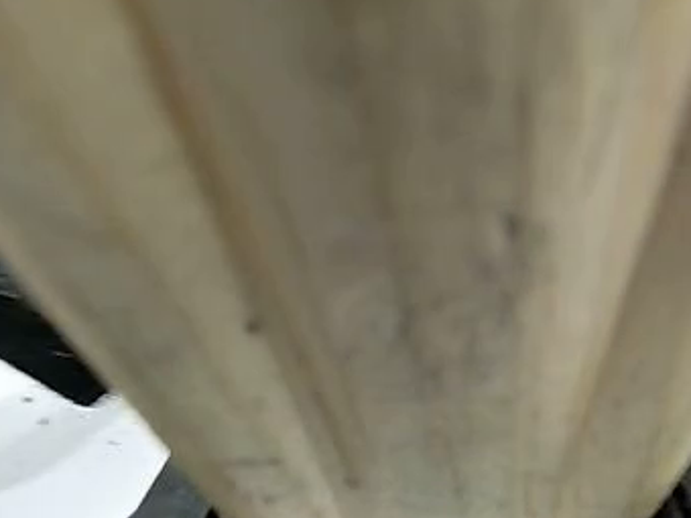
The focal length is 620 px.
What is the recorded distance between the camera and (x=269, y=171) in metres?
0.039

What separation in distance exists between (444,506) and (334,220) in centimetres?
3.3

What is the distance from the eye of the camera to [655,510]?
0.059m

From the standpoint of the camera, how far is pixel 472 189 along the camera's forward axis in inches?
1.48

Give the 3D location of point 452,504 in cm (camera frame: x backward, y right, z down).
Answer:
(-5.7, 1.0, 2.4)

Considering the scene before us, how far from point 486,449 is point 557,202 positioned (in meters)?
0.025

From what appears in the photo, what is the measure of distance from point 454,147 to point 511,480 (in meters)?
0.034

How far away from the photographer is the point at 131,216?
4.3 centimetres

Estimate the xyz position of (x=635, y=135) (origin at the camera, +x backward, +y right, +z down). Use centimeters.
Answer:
(-3.5, 1.7, -0.7)

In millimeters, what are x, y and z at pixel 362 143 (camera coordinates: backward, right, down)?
(-37, 1, -6)

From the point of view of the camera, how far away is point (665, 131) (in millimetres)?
35

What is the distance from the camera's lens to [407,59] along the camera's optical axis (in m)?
0.034

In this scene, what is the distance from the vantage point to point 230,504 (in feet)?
0.203

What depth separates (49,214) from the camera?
0.043m

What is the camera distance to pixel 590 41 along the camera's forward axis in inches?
1.28
